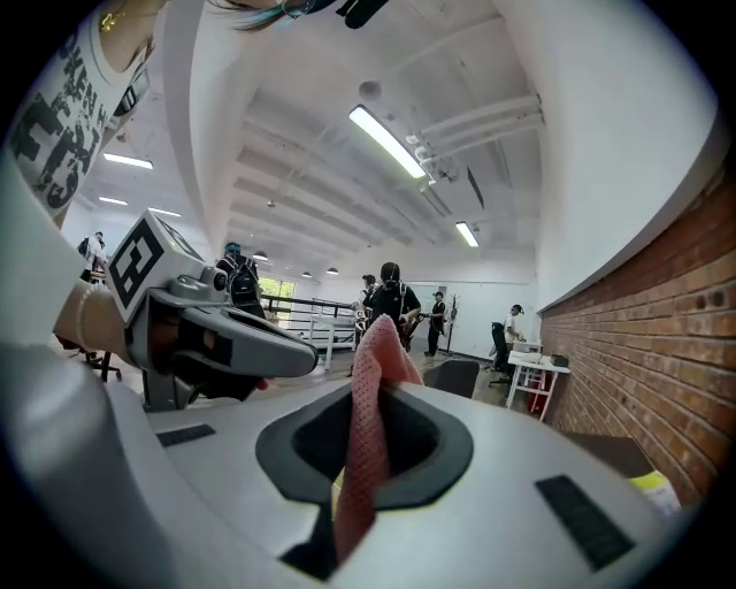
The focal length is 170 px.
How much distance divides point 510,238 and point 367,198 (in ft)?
12.542

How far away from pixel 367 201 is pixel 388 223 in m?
1.186

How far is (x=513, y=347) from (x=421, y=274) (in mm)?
3550

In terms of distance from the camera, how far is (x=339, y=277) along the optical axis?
5.973m

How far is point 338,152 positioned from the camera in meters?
2.343

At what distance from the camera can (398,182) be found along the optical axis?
306.5 centimetres

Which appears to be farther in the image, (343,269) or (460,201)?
(343,269)

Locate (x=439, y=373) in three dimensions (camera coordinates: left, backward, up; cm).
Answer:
(-49.0, -112.5, -58.6)

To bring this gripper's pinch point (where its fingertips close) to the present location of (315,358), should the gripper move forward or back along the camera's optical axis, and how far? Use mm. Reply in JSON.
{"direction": "forward", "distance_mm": 33}

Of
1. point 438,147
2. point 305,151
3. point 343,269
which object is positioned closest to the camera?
point 438,147

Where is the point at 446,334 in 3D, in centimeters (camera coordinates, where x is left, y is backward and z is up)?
(-225.4, -485.9, -127.4)

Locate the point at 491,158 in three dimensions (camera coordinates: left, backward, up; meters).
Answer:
(-1.642, -1.721, 1.828)

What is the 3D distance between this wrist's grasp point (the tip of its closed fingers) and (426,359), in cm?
442.9

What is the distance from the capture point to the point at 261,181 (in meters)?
3.352

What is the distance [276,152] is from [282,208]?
210.0 cm

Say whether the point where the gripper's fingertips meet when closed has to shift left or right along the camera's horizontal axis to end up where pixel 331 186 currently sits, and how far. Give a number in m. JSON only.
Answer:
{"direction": "left", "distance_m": 0.920}

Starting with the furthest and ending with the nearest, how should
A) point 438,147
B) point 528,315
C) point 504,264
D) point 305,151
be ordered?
point 504,264, point 528,315, point 305,151, point 438,147

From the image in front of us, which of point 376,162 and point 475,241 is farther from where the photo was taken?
point 475,241

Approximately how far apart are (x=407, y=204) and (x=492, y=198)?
1.867 meters

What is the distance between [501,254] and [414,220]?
2631 millimetres

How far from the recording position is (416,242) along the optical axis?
5.880 metres

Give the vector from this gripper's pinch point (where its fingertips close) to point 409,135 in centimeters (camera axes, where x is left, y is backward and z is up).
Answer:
(-40.8, -130.7, 168.6)

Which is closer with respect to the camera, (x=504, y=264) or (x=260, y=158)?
(x=260, y=158)

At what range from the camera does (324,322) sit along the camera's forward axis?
288.0 centimetres

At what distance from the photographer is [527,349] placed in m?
2.758

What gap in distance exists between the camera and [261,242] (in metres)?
5.594

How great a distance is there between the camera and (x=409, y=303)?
1776 mm
